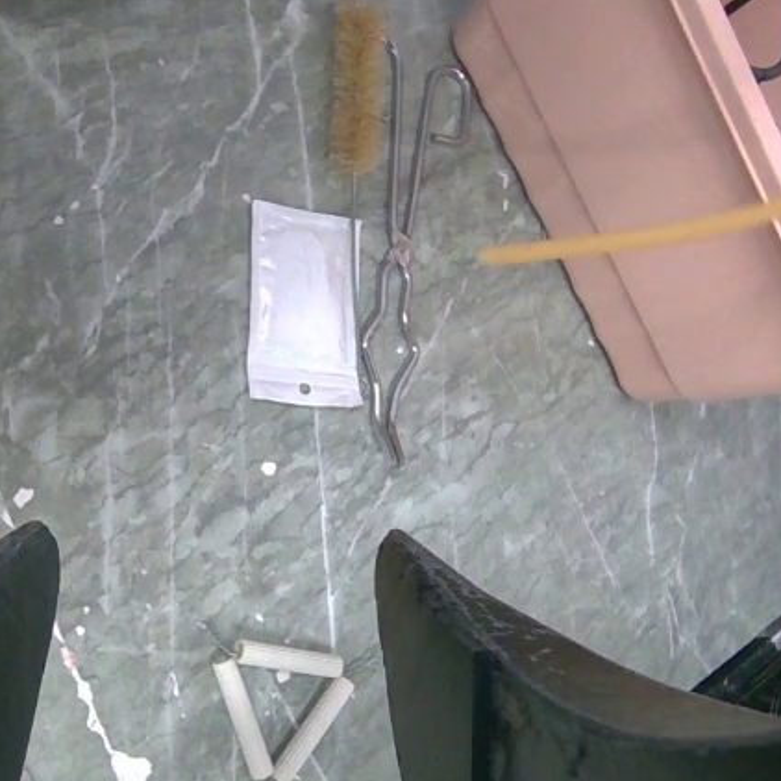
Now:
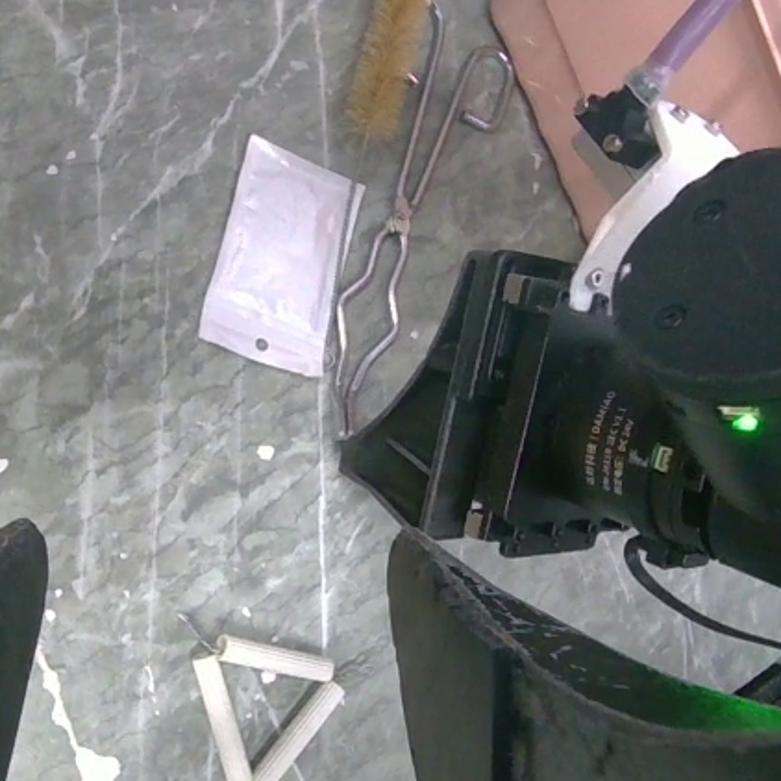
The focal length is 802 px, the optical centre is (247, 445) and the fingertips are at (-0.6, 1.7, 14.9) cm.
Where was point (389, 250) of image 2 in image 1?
[396, 282]
